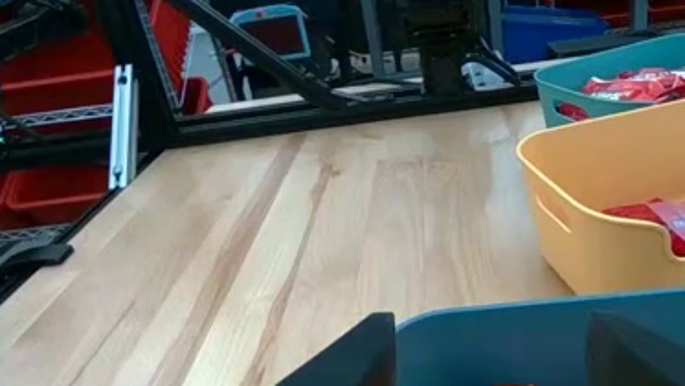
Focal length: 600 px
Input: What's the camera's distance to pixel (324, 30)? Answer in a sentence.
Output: Measured from the camera, pixel (324, 30) is 3008 millimeters away.
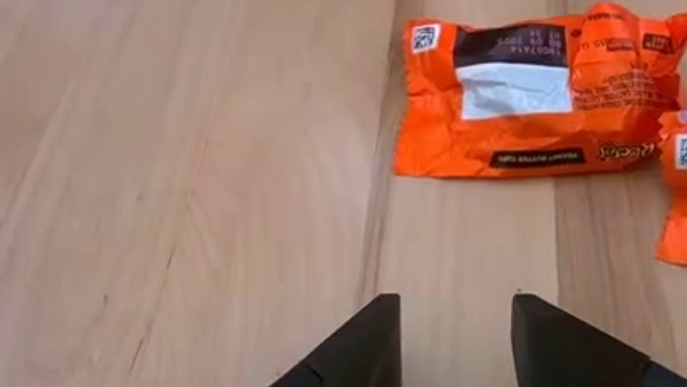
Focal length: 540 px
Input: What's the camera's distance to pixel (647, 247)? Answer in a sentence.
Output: Measured from the camera, pixel (647, 247) is 125 millimeters away.
